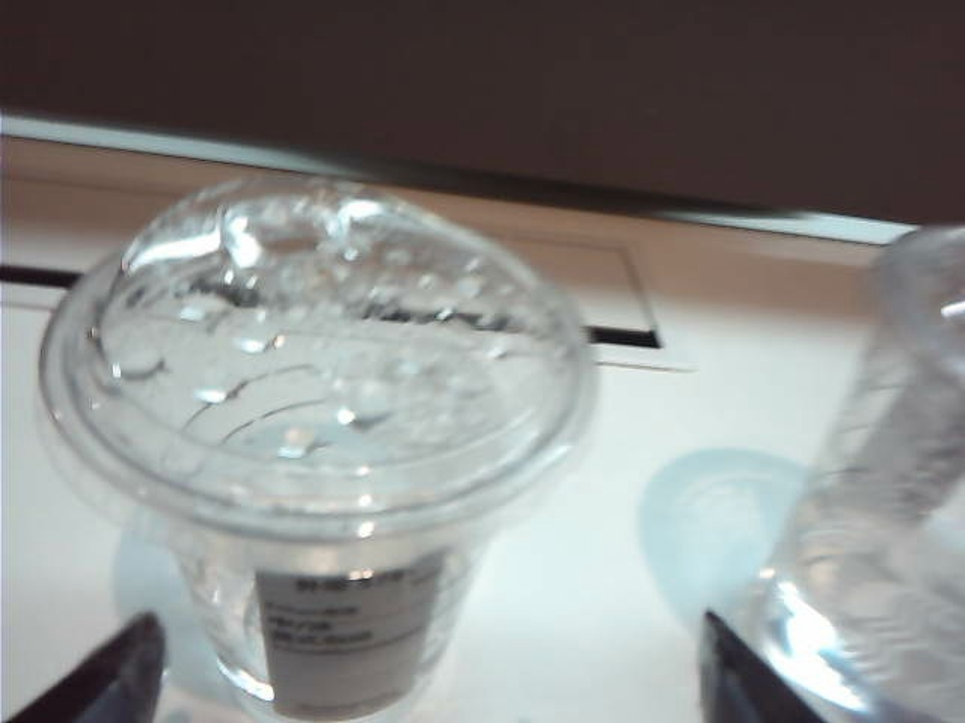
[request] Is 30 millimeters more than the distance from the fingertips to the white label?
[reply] no
